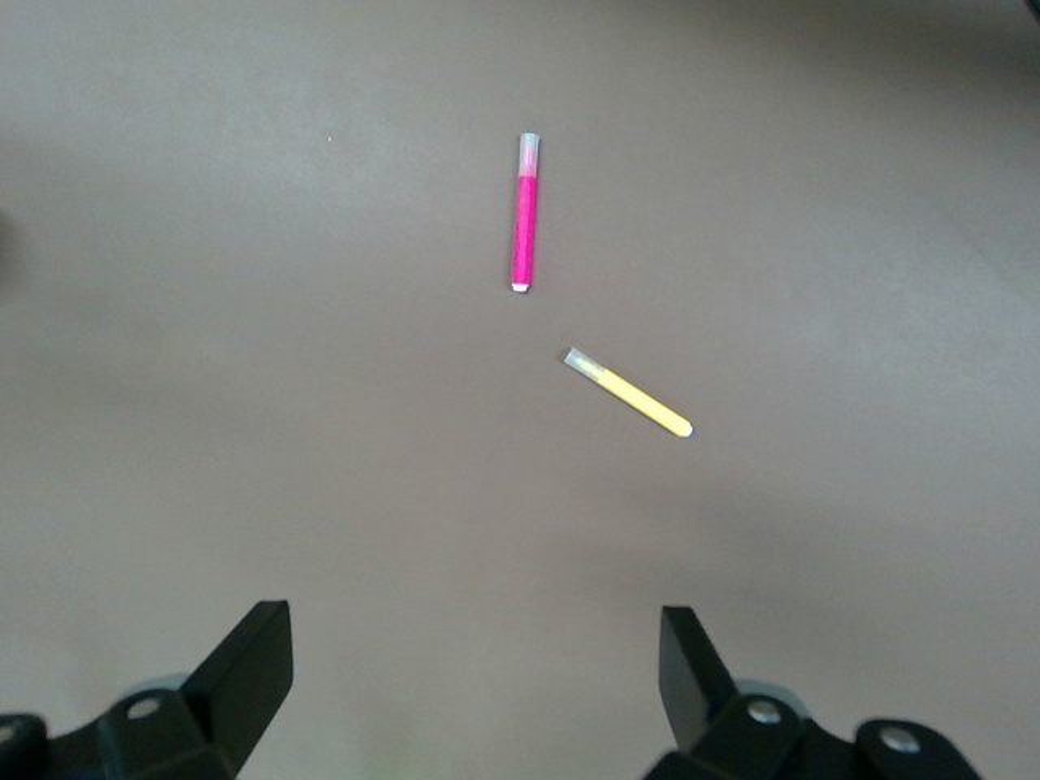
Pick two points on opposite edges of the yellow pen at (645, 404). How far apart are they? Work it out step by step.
Physical size ≈ 13.4 cm
Edge pixels: (568, 354), (691, 434)
Size in the image = √((691 − 568)² + (434 − 354)²) = 147 px
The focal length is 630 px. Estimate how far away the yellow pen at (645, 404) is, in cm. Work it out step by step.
Distance = focal length × physical size / size in the image = 630 × 13.4 / 147 = 57.4 cm
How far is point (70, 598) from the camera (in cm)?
63.1
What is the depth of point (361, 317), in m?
0.57
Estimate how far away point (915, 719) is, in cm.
61.8
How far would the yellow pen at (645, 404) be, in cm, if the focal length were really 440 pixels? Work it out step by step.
Distance = focal length × physical size / size in the image = 440 × 13.4 / 147 = 40.1 cm
